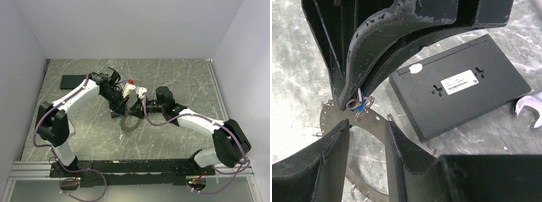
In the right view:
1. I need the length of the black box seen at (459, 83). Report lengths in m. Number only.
0.159
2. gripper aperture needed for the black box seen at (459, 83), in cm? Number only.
10.0
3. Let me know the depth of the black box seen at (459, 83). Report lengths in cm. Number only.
29.6
